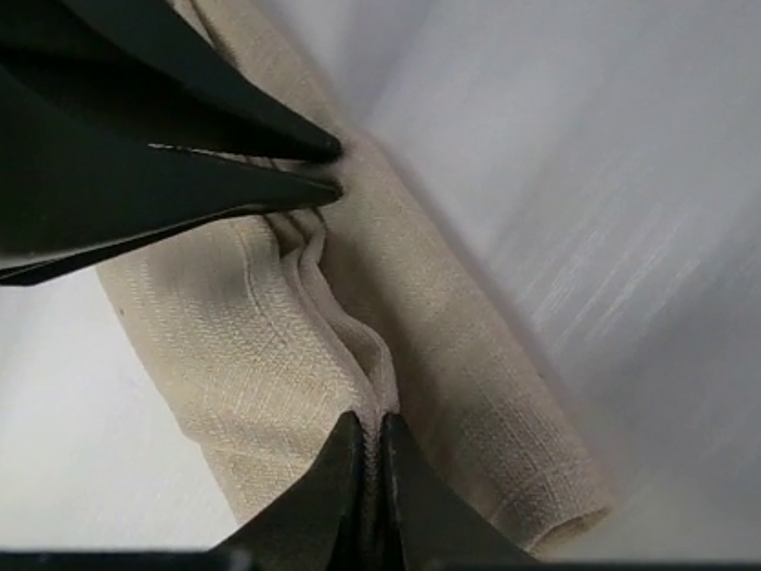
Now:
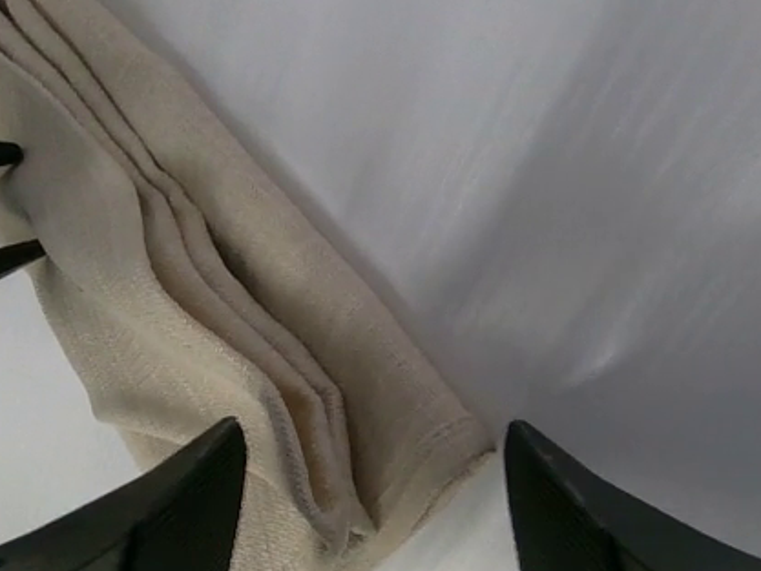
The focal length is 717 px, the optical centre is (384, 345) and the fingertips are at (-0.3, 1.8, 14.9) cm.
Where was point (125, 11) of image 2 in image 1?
[287, 34]
